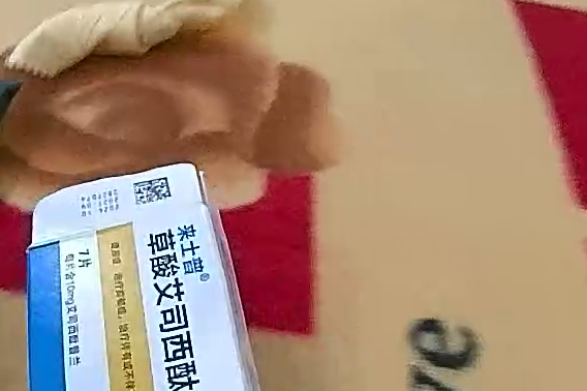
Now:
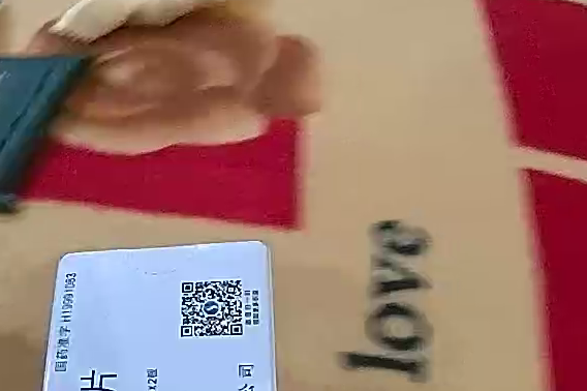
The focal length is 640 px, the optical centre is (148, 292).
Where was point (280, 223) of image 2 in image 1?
[294, 327]
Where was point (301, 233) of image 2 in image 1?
[320, 339]
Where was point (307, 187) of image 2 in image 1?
[325, 272]
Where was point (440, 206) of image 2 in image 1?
[493, 296]
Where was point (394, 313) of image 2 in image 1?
out of view
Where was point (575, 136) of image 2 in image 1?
out of view
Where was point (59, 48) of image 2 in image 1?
[15, 84]
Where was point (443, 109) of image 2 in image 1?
[490, 160]
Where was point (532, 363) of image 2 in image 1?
out of view
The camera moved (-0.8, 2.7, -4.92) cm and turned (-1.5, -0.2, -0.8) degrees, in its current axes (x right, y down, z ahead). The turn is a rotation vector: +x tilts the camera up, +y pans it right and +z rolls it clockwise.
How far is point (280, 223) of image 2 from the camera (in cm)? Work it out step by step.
In image 1: (294, 327)
Lens distortion: small
Without the rotation = (294, 327) rotated by (1.5, 0.2, 0.8) degrees = (296, 312)
Disparity in y = 312 - 223 = 89 px
Pixels from centre = 312 - 292 = 20 px
Depth = (focal length * move down - pixels from centre * move ahead) / disparity = (640 * 2.7 - 20 * (-4.92)) / 89 = (1728 - (-98.4)) / 89 = 1826.4 / 89 = 20.5 cm
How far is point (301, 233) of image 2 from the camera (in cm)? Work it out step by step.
In image 1: (320, 339)
Lens distortion: small
Without the rotation = (320, 339) rotated by (1.5, 0.2, 0.8) degrees = (322, 325)
Disparity in y = 325 - 233 = 92 px
Pixels from centre = 325 - 292 = 33 px
Depth = (focal length * move down - pixels from centre * move ahead) / disparity = (640 * 2.7 - 33 * (-4.92)) / 92 = (1728 - (-162.36)) / 92 = 1890.36 / 92 = 20.5 cm
